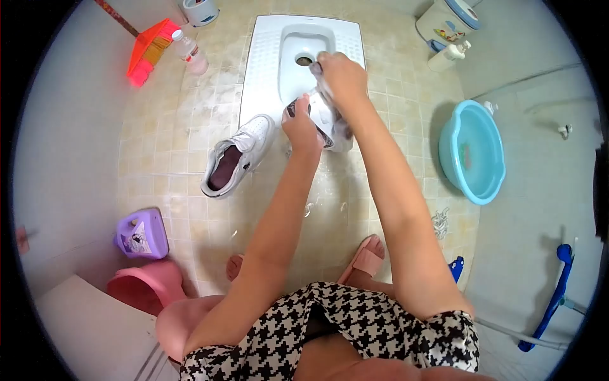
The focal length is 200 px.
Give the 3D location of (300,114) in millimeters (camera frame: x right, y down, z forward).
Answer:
(-18, -132, 307)

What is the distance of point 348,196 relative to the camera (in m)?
0.611

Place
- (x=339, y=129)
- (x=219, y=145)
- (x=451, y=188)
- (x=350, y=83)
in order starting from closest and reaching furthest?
(x=350, y=83)
(x=339, y=129)
(x=219, y=145)
(x=451, y=188)

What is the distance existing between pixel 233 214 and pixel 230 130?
0.860 feet

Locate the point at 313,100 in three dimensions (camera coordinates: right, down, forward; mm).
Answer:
(5, -162, 313)

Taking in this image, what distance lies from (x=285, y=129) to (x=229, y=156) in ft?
0.829

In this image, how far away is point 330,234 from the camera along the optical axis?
599mm

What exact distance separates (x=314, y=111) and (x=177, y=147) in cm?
48.6

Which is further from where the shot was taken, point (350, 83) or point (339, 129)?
point (339, 129)

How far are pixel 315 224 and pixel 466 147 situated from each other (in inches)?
26.29

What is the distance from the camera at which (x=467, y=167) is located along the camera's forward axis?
22.70 inches

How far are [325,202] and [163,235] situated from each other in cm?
56.0

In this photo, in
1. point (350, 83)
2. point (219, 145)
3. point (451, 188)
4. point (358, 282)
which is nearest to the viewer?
point (350, 83)

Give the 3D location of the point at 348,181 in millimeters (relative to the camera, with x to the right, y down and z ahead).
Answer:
(119, -38, 615)

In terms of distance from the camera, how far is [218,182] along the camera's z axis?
50.1cm

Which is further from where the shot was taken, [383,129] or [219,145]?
[219,145]

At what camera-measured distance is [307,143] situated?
1.019ft

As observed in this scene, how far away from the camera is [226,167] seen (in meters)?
0.507

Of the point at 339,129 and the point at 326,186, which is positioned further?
the point at 326,186

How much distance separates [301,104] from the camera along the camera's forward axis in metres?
0.303

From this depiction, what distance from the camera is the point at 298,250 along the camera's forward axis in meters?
0.594

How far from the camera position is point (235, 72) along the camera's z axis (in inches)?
20.83

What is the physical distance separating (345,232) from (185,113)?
664 millimetres
